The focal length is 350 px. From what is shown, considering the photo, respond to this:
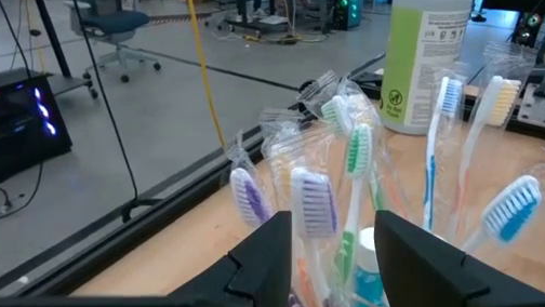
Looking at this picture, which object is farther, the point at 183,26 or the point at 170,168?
the point at 183,26

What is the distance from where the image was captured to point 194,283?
2.53 inches

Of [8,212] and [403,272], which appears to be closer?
[403,272]

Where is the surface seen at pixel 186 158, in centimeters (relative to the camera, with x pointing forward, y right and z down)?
(206.5, -49.1, 2.9)

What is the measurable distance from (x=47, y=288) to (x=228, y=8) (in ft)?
17.267

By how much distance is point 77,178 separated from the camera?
1950 millimetres

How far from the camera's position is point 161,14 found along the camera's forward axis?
5.212 meters

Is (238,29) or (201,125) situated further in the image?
(238,29)

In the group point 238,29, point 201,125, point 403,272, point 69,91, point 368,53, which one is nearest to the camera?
point 403,272

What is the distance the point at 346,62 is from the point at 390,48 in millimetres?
3159

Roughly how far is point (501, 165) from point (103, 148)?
7.332 feet

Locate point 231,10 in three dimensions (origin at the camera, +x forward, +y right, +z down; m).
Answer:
(4.962, -0.554, -1.994)

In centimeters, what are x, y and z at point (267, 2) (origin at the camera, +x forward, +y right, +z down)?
(482.9, -5.7, -205.8)

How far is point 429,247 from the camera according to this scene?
0.247ft

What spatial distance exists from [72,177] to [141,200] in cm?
57.8

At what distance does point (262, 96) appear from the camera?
2.854 metres

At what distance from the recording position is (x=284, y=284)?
0.087 m

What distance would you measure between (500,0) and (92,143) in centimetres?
226.2

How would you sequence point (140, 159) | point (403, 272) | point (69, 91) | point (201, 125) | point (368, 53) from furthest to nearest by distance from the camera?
point (368, 53), point (69, 91), point (201, 125), point (140, 159), point (403, 272)

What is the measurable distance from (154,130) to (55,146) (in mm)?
562

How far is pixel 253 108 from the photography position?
264.9 centimetres

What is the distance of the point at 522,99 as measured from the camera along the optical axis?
0.602m

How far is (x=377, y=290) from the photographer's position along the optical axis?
0.211m
